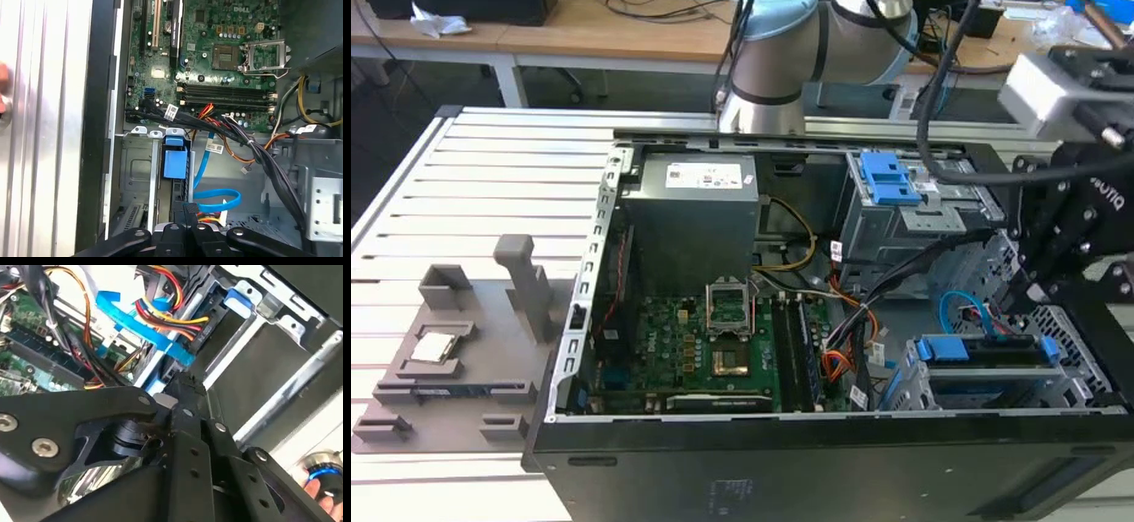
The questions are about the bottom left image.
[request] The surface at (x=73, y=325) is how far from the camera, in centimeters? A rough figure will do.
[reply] About 34 centimeters.
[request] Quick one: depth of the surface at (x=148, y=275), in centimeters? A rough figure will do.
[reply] About 18 centimeters.
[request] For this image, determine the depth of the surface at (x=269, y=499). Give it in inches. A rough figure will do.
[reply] About 3 inches.
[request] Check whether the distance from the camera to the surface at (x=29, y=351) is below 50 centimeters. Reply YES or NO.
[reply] YES.
